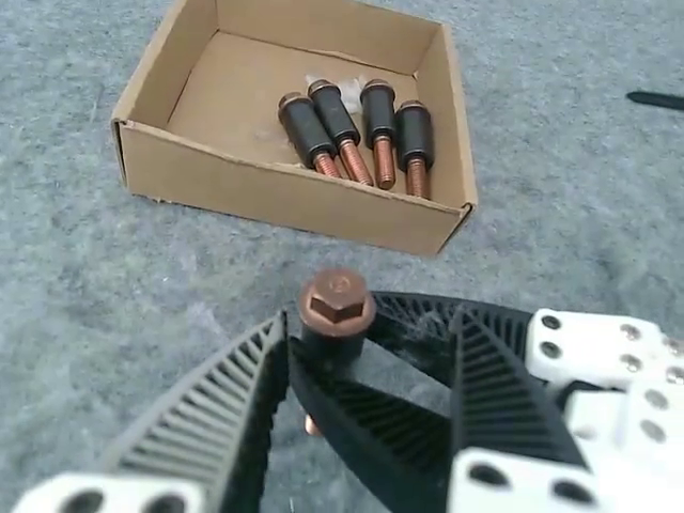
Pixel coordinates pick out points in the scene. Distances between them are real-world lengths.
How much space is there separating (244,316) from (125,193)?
7.9 centimetres

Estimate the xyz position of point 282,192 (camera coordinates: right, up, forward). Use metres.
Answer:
(-0.025, 0.028, 0.204)

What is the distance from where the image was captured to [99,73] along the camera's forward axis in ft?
0.831

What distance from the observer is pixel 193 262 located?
196mm

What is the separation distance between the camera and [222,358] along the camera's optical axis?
0.105m

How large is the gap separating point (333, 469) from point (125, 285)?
0.102m

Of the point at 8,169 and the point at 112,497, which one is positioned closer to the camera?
the point at 112,497

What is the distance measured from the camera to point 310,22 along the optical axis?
0.986ft

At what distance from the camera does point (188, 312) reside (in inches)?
7.17

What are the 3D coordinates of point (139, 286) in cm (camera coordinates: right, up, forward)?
(-7.7, -1.0, 18.4)

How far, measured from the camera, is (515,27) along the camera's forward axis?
0.399 m

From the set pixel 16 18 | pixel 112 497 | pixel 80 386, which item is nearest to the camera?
pixel 112 497

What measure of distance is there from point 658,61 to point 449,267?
1.093 ft

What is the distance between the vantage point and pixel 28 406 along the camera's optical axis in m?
0.156

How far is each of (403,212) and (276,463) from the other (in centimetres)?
11.3

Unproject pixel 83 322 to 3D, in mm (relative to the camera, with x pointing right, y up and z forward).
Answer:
(-93, -22, 175)

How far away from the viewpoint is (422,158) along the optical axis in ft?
0.843

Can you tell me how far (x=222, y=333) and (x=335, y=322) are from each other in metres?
0.075

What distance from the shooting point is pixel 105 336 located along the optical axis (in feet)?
0.566

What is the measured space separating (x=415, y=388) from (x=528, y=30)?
1.125ft

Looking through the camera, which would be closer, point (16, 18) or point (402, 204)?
point (402, 204)

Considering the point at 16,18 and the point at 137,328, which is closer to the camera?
the point at 137,328

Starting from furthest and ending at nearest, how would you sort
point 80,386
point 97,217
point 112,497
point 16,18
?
point 16,18, point 97,217, point 80,386, point 112,497
